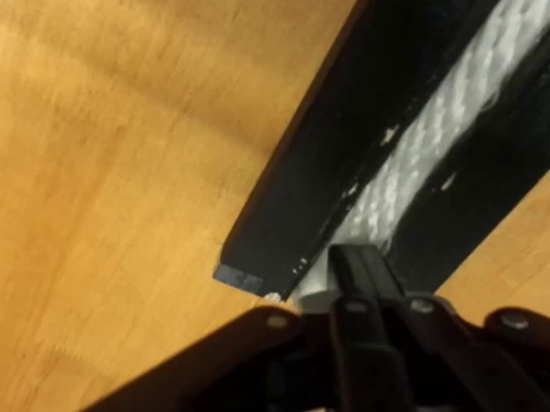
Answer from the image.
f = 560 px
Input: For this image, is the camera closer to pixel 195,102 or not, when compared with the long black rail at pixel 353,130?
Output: no
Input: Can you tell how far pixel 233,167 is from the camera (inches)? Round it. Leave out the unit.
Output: 9
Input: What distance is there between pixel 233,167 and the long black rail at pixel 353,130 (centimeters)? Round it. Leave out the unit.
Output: 9
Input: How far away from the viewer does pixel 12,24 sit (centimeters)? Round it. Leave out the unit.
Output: 20
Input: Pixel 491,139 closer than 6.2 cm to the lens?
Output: no
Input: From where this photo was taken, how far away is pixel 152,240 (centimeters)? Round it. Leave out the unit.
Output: 26
